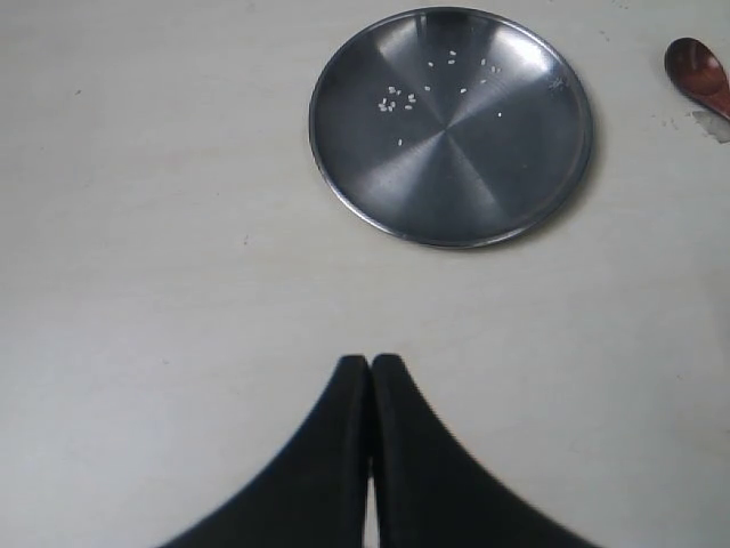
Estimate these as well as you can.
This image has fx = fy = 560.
- distance from camera to pixel <302, 167>: 40.6cm.
- pixel <670, 182> depth estimate: 40.4cm.
- measured depth of pixel <318, 80>: 41.9cm.
- pixel <699, 170> distance from viewpoint: 40.8cm.
- pixel <548, 354> depth estimate: 35.7cm.
- spatial distance pixel <302, 167> to pixel <670, 182>: 26.3cm.
